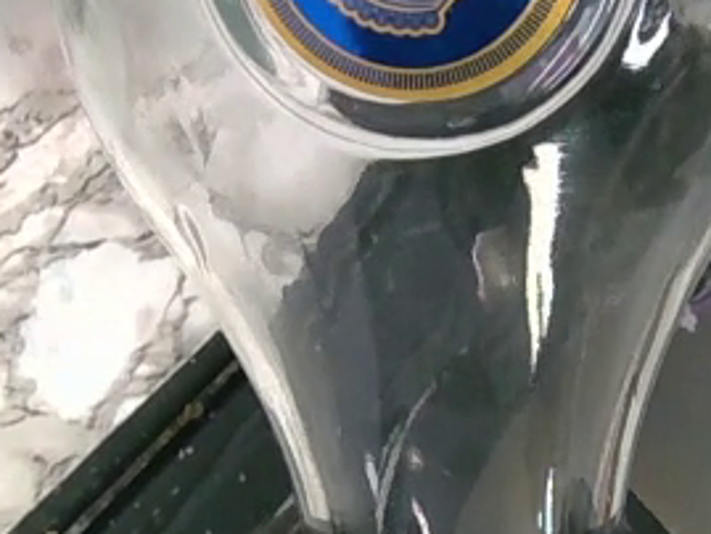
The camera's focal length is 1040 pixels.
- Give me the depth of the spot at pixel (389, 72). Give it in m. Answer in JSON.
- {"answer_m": 0.092}
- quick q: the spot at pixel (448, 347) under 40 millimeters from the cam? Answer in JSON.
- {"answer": false}
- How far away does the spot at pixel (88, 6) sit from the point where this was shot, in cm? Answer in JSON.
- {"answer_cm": 10.6}
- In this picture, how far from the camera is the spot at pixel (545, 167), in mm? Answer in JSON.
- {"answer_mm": 95}
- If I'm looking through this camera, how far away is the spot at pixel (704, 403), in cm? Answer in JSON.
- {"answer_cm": 51.1}
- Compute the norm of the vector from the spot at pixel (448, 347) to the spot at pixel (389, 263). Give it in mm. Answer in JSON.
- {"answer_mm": 10}
